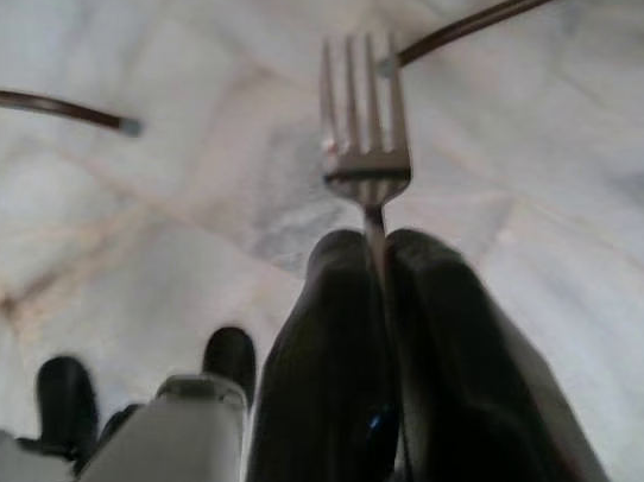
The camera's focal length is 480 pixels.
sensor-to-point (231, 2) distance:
79.8 centimetres.
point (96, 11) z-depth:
79.8 centimetres.
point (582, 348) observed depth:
65.1 centimetres.
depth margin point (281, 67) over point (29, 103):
12.6 centimetres.
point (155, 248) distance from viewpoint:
67.0 centimetres.
